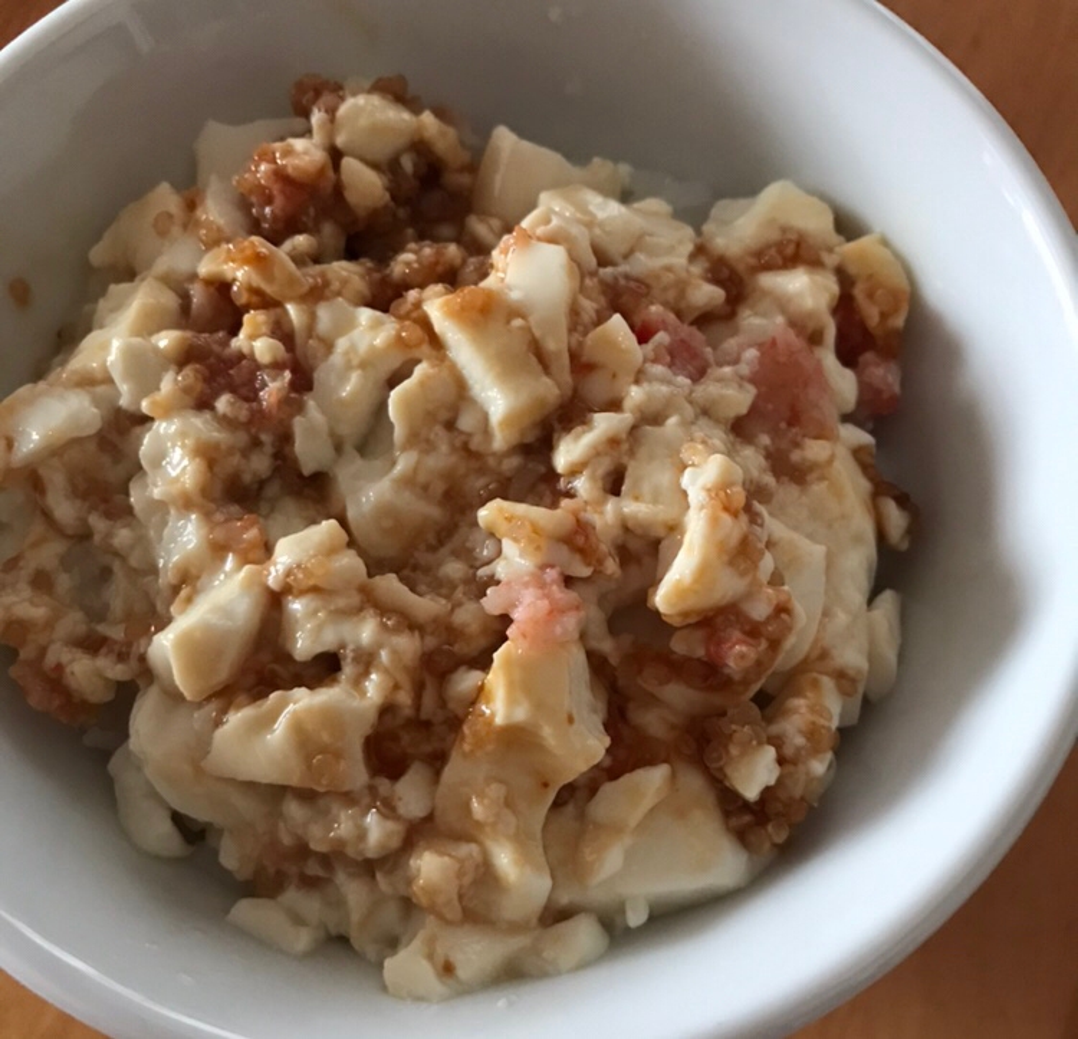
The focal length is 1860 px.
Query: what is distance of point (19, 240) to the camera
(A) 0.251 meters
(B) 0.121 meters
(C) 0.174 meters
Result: (A)
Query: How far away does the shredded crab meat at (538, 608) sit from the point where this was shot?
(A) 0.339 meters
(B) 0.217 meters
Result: (B)
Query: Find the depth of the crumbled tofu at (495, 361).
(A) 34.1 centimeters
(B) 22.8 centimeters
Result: (B)
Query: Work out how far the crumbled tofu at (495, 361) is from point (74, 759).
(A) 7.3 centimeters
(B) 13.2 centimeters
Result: (A)
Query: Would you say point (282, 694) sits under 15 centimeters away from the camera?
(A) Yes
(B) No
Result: (B)
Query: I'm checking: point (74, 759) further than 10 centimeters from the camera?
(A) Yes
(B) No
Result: (A)
